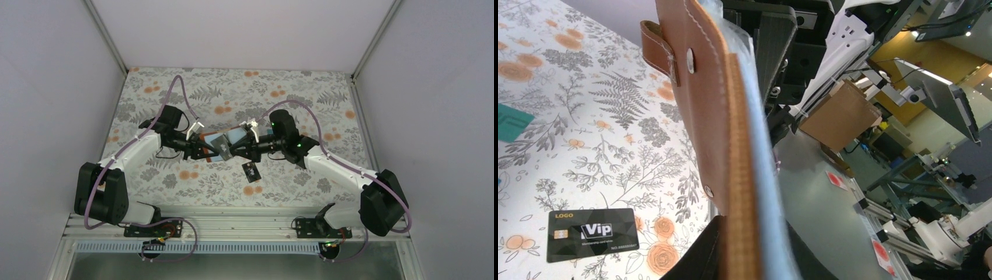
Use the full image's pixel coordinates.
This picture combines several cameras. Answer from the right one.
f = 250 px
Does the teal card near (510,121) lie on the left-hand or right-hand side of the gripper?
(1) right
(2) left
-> (2)
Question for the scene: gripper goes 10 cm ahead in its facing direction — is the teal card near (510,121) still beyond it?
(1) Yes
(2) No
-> (1)
